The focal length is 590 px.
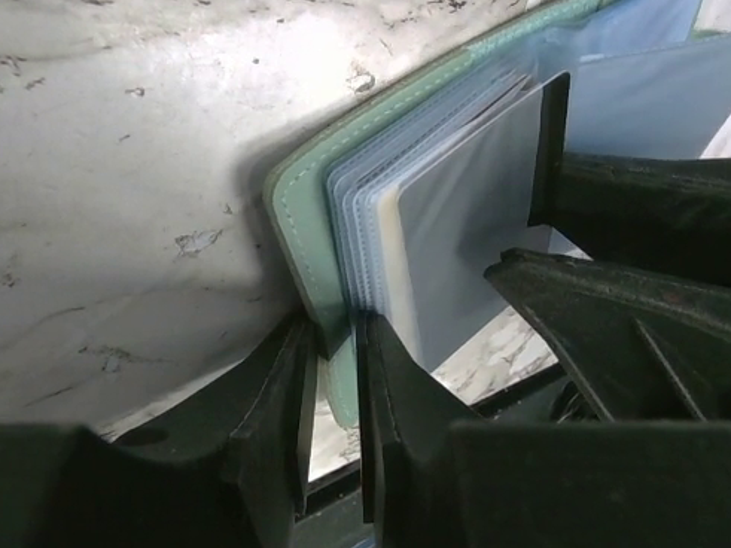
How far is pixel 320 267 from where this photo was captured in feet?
0.430

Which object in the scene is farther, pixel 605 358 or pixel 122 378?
pixel 605 358

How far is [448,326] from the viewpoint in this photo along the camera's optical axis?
0.571 ft

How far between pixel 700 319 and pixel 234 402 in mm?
105

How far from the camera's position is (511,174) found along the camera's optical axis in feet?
0.484

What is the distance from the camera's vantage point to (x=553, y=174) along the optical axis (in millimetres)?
158

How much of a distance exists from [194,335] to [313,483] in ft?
0.393

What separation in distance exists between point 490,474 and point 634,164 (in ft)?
0.480

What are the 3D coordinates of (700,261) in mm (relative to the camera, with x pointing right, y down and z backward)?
(99, -4, -171)

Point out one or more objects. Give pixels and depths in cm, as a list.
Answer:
- grey sheet (454, 237): 14.7 cm

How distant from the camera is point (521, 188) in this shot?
15.5cm

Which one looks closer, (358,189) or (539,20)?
(358,189)

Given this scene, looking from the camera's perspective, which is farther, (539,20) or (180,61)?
(539,20)

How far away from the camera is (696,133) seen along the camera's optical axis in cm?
17.7

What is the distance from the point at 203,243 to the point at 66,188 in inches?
1.18

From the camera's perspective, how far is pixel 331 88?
11.2cm

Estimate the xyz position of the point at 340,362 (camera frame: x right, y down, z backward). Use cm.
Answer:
(-0.7, 2.3, -15.7)

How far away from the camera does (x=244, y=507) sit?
0.059 metres
